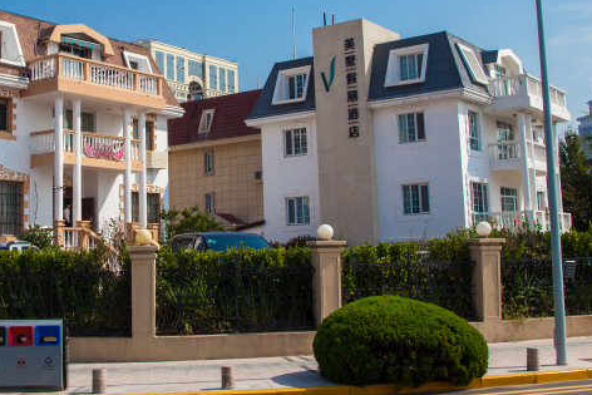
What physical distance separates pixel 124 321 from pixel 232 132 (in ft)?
80.0

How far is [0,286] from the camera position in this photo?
49.2 feet

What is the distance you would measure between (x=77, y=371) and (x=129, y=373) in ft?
3.57

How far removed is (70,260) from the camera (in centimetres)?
1508

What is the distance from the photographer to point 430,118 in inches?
1282

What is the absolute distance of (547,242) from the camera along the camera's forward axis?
19.2m

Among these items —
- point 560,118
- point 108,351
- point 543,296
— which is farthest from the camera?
point 560,118

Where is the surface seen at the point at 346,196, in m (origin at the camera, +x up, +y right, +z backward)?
(0.09, 2.05, -33.80)

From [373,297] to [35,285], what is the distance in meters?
6.57

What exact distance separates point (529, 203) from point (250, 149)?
12.7 meters

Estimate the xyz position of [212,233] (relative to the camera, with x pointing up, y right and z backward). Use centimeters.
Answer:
(-88, -204, -1917)

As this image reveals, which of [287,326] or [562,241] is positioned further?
[562,241]

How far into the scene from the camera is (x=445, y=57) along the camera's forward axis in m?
32.5

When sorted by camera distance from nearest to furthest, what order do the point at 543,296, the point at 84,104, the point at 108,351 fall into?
1. the point at 108,351
2. the point at 543,296
3. the point at 84,104

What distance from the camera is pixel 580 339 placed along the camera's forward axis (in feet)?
59.2

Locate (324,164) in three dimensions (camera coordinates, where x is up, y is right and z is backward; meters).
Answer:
(1.43, 1.15, -34.47)

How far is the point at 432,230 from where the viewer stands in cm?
3240

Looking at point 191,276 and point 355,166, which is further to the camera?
point 355,166

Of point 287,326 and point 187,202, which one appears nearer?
point 287,326

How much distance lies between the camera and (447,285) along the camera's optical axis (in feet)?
56.0

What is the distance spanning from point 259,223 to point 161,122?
653 centimetres

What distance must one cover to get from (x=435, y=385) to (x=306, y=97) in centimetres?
2411

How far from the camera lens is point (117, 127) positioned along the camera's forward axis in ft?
101
